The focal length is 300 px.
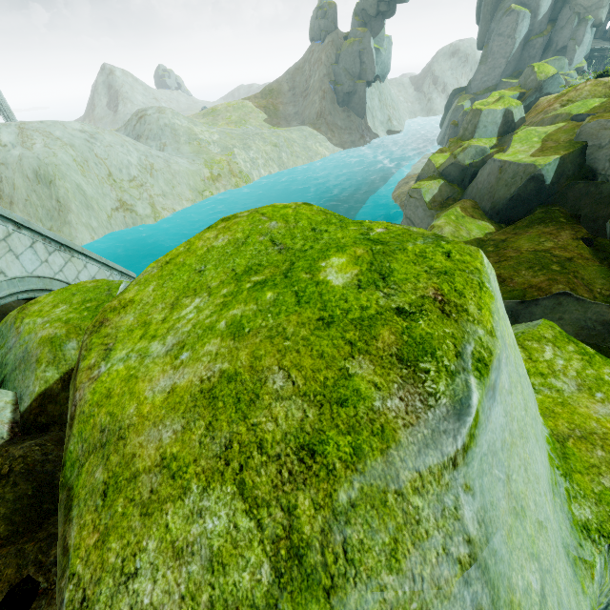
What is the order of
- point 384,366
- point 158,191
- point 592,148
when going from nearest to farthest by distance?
point 384,366 → point 592,148 → point 158,191

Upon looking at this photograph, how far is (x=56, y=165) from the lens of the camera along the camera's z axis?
980 inches

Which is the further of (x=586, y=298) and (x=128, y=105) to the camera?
(x=128, y=105)

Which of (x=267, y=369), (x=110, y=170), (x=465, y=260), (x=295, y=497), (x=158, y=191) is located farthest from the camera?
(x=158, y=191)

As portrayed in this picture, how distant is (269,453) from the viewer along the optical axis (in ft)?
3.29

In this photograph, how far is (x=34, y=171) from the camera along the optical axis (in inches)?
961

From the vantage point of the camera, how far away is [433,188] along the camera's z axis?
18.9 m

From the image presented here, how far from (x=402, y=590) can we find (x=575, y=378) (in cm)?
257

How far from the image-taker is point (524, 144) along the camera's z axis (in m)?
15.7

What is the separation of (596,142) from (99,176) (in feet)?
114

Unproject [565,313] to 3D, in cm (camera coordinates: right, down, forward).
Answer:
(761, 24, 891)

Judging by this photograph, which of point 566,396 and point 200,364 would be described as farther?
point 566,396

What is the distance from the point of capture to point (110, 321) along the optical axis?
1993 mm

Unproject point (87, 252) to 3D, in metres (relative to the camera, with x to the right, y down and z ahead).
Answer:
(-5.49, -1.33, 7.69)

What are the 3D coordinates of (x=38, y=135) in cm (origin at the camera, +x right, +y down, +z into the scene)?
(-2193, -1393, 2511)

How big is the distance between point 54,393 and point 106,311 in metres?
2.87

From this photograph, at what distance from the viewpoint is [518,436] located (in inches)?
51.9

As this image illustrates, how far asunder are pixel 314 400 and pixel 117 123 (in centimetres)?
8538

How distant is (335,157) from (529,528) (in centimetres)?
5053

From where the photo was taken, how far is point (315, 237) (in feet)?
6.82

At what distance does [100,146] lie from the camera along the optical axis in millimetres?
27812

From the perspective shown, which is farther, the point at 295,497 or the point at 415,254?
the point at 415,254

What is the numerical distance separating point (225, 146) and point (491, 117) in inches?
1186
